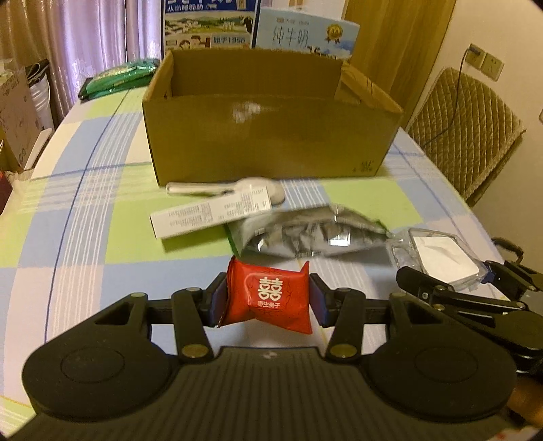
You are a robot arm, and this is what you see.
camera-to-spot at [105, 218] distance:
273 millimetres
foreground pick, the spot at [109, 100] vs the spot at [438, 71]:
the spot at [109, 100]
farther from lens, the spot at [181, 306] or the spot at [242, 229]:
the spot at [242, 229]
the spot at [156, 82] distance from lens:
262 millimetres
straight-line distance the spot at [105, 218] to the spot at [438, 71]:
1220 millimetres
